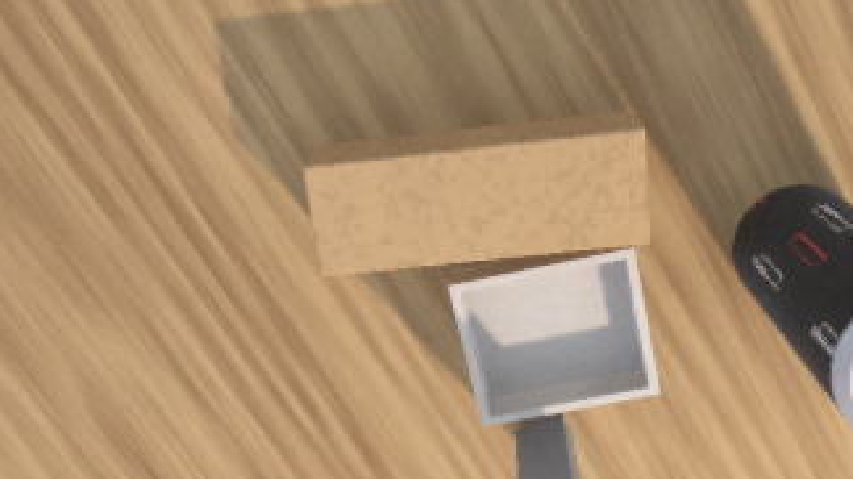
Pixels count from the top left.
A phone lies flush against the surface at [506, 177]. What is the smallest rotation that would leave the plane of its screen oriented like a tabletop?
approx. 0°
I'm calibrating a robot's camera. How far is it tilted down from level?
approx. 73°
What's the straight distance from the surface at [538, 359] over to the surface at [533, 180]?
approx. 3.9 in
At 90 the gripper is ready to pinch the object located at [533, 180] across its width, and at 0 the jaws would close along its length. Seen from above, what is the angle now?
approx. 8°
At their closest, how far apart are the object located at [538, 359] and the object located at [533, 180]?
approx. 0.3 in
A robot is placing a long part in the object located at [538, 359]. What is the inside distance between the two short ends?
approx. 2.7 in
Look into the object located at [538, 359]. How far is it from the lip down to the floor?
approx. 0.8 in
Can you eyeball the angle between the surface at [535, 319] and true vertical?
approx. 90°
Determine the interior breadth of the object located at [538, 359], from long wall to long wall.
approx. 2.3 in
